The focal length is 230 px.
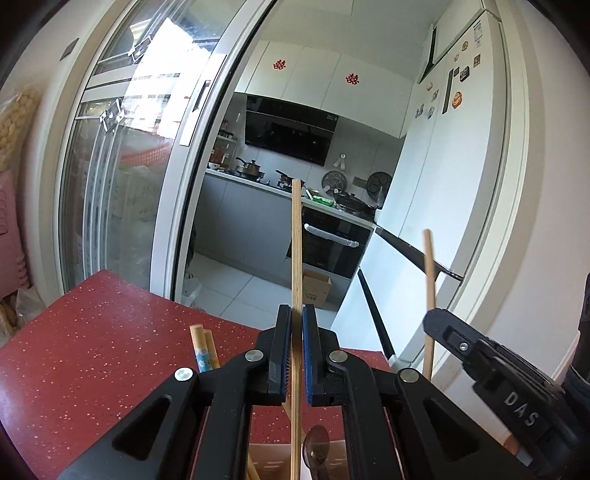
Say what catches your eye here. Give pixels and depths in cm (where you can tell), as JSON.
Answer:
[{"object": "sliding glass door", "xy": [122, 166]}, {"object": "bamboo chopstick", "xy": [295, 243], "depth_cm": 14.3}, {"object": "utensil holder", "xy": [269, 458]}, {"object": "red speckled table", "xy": [92, 350]}, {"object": "metal spoon", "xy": [315, 439], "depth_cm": 13.6}, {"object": "white wall", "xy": [545, 221]}]

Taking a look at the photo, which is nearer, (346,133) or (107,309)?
(107,309)

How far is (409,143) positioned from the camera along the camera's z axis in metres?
1.070

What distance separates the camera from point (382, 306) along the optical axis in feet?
2.673

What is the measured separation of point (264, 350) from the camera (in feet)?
0.274

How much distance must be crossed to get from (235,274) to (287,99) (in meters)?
1.636

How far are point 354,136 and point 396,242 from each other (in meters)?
1.635

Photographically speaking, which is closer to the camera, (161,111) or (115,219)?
(161,111)

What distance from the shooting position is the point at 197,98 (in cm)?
35.8

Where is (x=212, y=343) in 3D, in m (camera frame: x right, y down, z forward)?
(-0.051, 0.054, 0.122)

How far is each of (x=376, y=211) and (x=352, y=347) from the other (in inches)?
49.01

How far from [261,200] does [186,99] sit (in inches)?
57.94

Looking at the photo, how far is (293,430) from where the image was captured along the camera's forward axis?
0.339 ft

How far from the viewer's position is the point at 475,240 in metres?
0.439

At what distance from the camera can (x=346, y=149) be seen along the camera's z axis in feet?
6.930

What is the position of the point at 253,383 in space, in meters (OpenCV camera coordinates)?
(-0.015, 0.046, 0.069)

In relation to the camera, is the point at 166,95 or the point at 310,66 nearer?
the point at 166,95

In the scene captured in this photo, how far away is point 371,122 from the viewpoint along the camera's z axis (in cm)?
168.5
